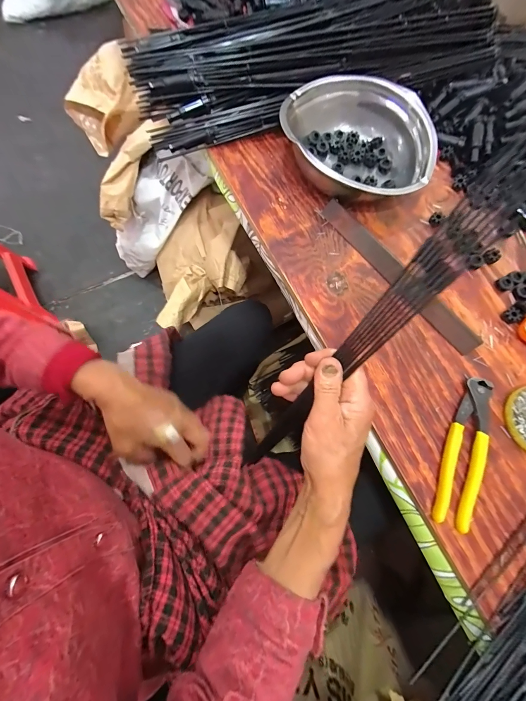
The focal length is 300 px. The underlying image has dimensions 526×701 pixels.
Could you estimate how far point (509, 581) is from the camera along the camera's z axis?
308 millimetres

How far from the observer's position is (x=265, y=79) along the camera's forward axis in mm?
459

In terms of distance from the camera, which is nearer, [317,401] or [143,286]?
[317,401]

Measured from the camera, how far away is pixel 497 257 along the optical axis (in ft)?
1.349

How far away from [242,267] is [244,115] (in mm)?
301

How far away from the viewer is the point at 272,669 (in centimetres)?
23.2

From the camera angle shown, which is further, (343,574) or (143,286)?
(143,286)

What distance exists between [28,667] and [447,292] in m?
0.501

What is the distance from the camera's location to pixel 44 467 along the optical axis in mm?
262

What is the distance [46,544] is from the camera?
217 mm

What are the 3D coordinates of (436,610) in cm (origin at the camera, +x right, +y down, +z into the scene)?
(45.1, 67.8, 79.0)

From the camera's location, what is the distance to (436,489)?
0.328 m

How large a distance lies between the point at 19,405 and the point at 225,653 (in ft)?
1.312

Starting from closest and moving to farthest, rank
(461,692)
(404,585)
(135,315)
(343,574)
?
(461,692) < (343,574) < (404,585) < (135,315)

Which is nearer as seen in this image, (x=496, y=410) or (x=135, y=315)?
(x=496, y=410)

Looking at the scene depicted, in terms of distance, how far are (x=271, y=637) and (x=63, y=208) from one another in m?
1.932

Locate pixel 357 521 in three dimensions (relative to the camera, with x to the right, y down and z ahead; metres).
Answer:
(0.133, 0.243, 0.430)

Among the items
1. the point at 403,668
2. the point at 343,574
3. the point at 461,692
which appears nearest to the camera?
the point at 461,692

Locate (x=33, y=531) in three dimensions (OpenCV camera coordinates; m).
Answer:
(-0.162, 0.127, 0.214)

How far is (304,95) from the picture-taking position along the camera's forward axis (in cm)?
44.1

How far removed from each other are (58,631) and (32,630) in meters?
0.014

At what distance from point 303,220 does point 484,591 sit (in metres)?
0.477

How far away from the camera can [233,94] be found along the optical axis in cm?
46.0
